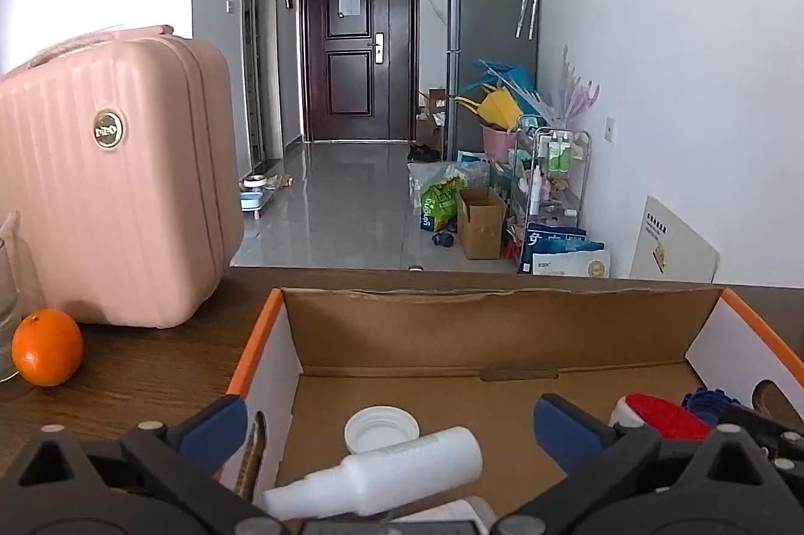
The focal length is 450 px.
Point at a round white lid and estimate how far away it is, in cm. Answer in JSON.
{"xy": [380, 426], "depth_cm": 24.8}
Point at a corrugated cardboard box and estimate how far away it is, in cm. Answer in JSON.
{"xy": [480, 205], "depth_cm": 205.6}
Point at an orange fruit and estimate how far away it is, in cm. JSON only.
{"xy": [48, 341], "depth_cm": 26.6}
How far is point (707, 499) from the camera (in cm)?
5.6
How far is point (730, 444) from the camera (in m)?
0.074
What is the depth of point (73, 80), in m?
0.228
